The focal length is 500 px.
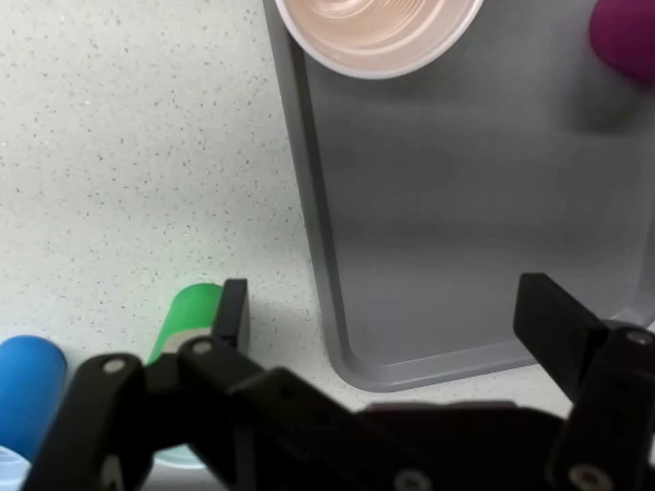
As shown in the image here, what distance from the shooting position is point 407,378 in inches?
18.58

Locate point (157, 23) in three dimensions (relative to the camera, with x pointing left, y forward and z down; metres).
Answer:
(0.108, 0.306, -0.141)

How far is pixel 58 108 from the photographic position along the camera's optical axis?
320mm

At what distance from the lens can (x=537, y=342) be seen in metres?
0.155

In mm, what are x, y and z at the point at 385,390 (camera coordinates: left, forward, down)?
(-53, 469, 134)

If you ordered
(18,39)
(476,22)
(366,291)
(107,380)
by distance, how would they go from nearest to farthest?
(107,380), (18,39), (476,22), (366,291)

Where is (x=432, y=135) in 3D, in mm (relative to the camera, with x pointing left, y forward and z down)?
(-76, 370, -81)

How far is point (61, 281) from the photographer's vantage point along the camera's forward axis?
1.254 feet

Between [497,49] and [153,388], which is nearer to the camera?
[153,388]

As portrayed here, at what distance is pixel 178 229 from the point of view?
377 mm

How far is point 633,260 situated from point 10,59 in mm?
512

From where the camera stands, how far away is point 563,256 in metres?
0.444

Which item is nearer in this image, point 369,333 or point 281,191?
point 281,191

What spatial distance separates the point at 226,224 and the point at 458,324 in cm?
23.1

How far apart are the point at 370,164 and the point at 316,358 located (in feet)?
0.630

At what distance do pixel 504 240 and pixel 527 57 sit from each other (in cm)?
14.5

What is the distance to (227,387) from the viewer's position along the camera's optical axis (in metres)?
0.096

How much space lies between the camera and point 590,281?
1.518 ft

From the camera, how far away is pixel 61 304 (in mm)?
393

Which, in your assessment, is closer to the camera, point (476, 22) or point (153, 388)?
point (153, 388)

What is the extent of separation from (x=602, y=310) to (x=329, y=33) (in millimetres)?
365

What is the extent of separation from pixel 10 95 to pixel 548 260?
432 millimetres

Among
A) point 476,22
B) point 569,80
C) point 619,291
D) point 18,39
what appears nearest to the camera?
point 18,39
